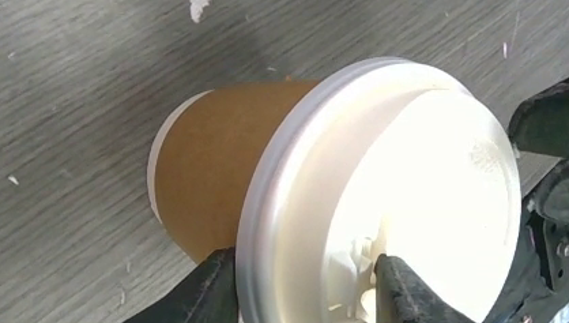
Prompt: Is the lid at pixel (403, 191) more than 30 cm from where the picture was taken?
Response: No

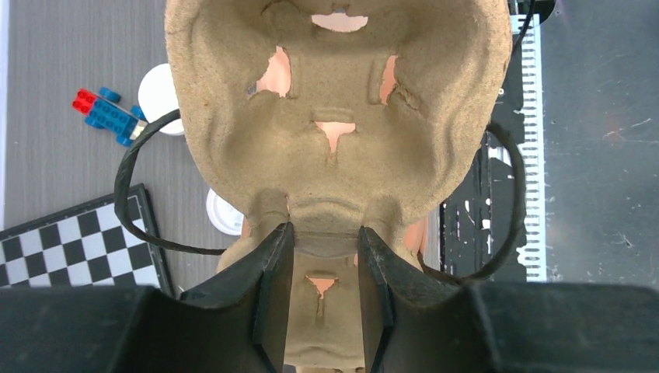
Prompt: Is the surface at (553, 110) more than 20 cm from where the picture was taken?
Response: Yes

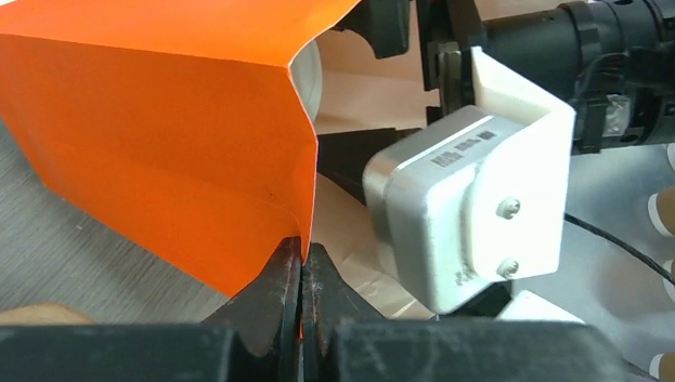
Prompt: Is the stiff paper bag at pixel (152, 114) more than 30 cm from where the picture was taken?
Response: No

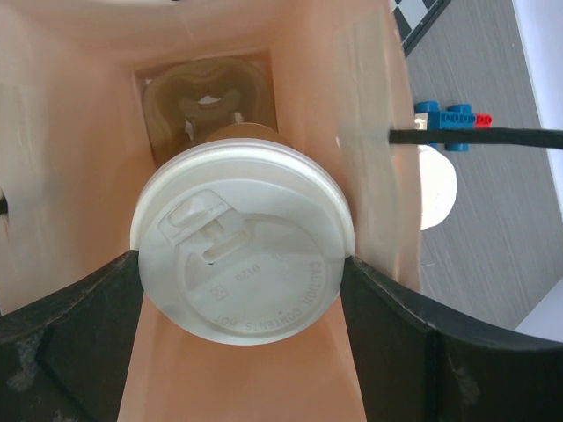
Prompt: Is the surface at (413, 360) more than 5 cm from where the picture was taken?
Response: Yes

